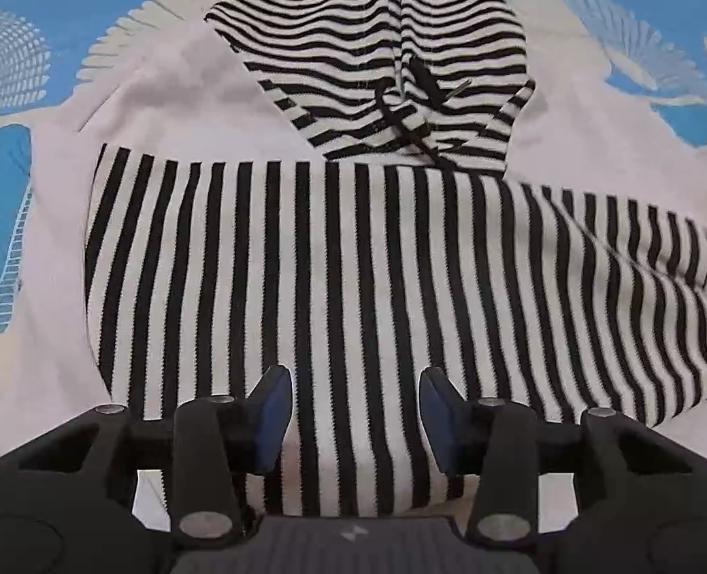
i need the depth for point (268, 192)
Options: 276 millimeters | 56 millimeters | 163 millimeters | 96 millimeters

276 millimeters

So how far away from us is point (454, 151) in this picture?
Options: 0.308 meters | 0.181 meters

0.308 meters

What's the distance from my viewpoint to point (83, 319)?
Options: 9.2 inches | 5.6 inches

9.2 inches

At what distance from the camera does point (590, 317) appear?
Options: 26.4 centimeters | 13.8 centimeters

26.4 centimeters

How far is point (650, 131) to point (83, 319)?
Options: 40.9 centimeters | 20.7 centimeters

40.9 centimeters

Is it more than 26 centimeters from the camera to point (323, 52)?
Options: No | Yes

Yes

